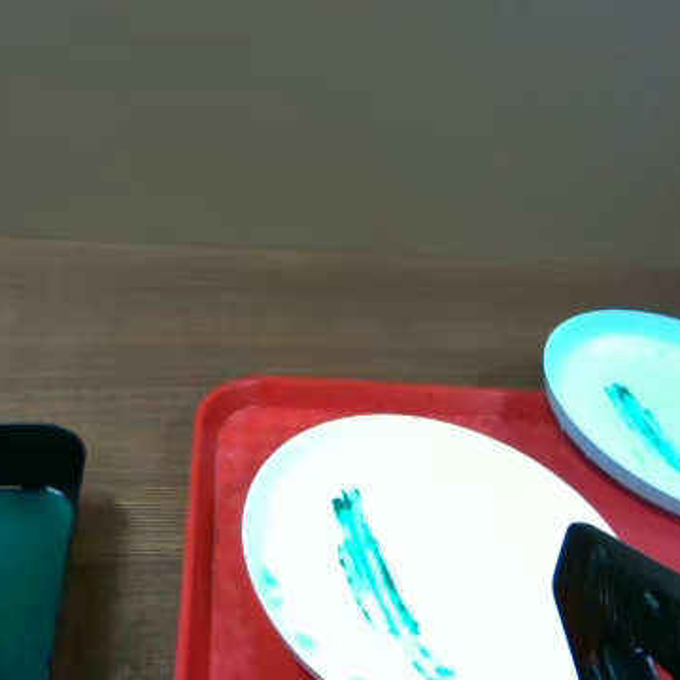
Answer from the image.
- lateral correction for the white plate @ x=395, y=488: right
- gripper advance to level with the red tray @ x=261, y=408: 27.0 cm
- side offset from the gripper to the red tray: right: 0.6 cm
- the white plate @ x=395, y=488 approach depth from the fingertips: 20.3 cm
